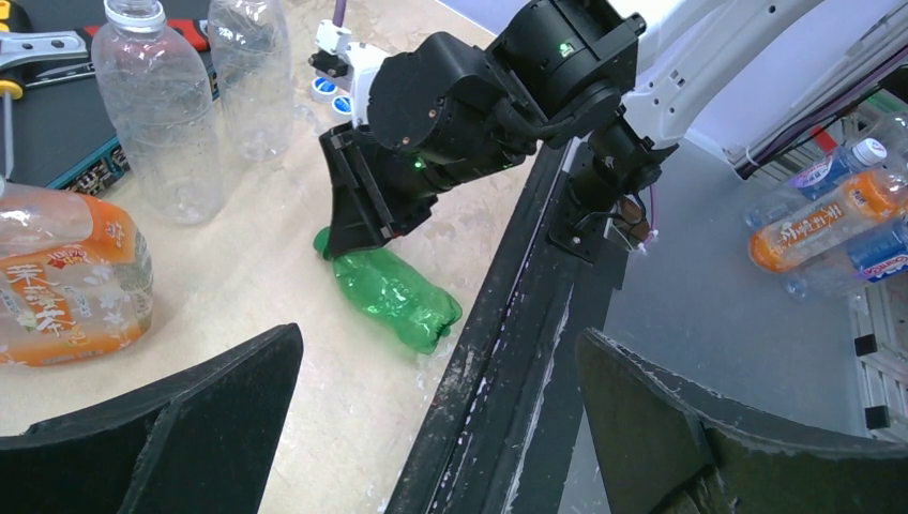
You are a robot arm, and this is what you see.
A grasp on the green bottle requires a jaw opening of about 5.8 cm.
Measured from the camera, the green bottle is 42.8 cm away.
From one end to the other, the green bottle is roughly 12.4 cm.
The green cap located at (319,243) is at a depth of 46.1 cm.
